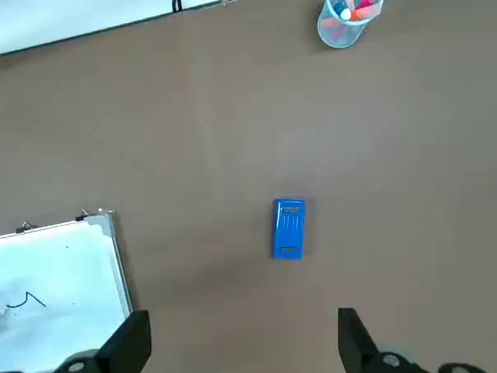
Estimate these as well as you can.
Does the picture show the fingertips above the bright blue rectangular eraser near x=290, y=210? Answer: No.
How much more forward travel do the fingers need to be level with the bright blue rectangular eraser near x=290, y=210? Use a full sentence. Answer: The axial distance from the jaws to the bright blue rectangular eraser near x=290, y=210 is 16.1 in.
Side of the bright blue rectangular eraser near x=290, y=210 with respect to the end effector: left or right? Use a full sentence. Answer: The lateral correction needed for the bright blue rectangular eraser near x=290, y=210 is to the right.
